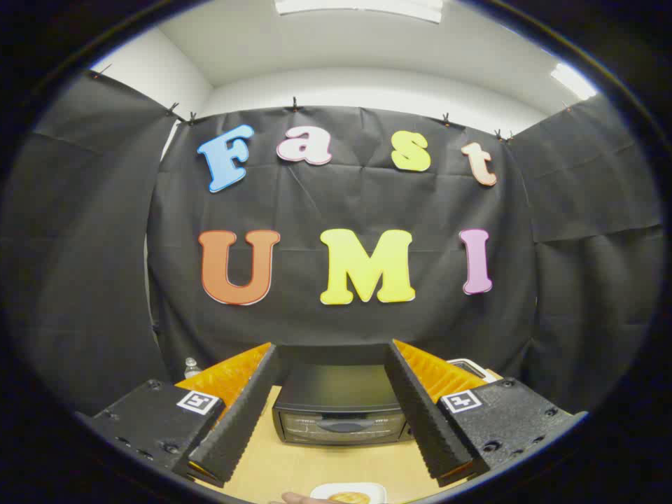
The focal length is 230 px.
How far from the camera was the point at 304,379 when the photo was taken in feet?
1.490

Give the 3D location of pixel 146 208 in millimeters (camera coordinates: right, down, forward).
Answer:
(-779, -217, 690)

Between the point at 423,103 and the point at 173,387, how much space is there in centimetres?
154.9

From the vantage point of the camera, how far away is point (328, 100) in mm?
982

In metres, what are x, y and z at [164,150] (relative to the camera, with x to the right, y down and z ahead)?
(-0.846, -0.593, 0.785)

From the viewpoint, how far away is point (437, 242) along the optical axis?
850 mm

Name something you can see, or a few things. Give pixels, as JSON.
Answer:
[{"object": "wooden counter", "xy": [298, 462]}]

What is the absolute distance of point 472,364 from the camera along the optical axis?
50.7cm

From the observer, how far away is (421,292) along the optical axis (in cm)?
79.3

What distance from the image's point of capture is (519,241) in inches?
33.49

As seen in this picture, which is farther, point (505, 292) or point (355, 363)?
point (505, 292)

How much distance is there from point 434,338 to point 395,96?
144.6 centimetres

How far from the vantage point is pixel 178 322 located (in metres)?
0.695

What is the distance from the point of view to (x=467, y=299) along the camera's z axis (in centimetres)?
79.2

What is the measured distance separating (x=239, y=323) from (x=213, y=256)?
295 mm

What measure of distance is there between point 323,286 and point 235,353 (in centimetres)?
42.9

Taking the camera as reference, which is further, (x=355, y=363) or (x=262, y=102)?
(x=262, y=102)

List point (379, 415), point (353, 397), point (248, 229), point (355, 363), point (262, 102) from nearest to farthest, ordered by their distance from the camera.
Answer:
point (379, 415)
point (353, 397)
point (355, 363)
point (248, 229)
point (262, 102)
